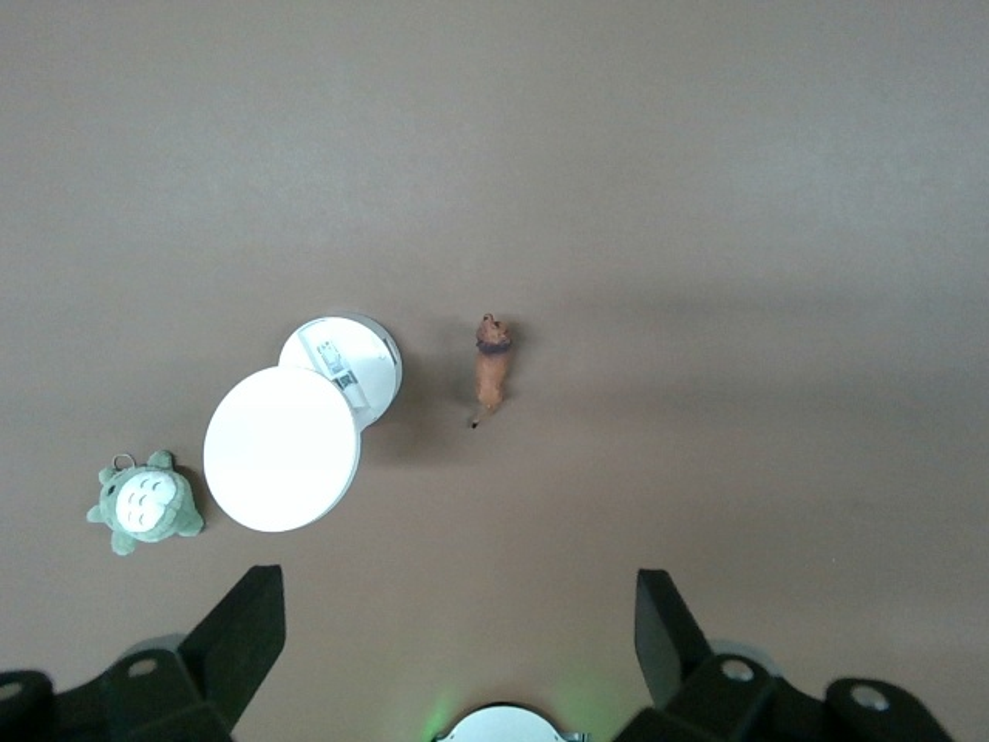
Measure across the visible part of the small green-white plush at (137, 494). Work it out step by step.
Physical size ~ 8.5 cm
Endpoints: (129, 466), (151, 541)
Apparent size = sqrt((151 - 129)**2 + (541 - 466)**2) = 78 px
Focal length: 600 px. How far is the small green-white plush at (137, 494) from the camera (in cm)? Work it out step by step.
Distance = focal length * physical size / apparent size = 600 * 8.5 / 78 = 65.4 cm
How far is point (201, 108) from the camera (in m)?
0.57
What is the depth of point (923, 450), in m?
0.64
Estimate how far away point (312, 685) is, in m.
0.73
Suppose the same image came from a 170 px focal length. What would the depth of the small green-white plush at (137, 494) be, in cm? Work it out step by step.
Distance = focal length * physical size / apparent size = 170 * 8.5 / 78 = 18.5 cm
